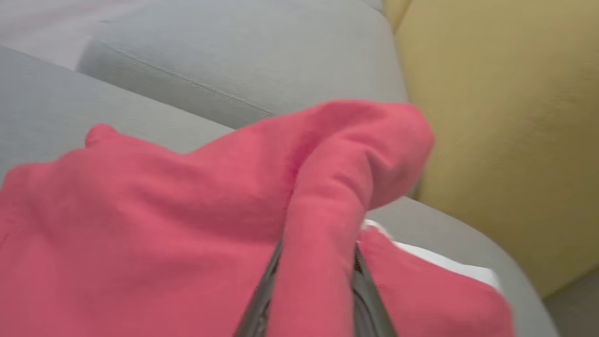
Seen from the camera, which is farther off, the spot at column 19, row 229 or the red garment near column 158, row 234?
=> The spot at column 19, row 229.
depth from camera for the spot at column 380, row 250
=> Approximately 21.2 centimetres.
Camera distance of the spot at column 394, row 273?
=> Approximately 19.8 centimetres.
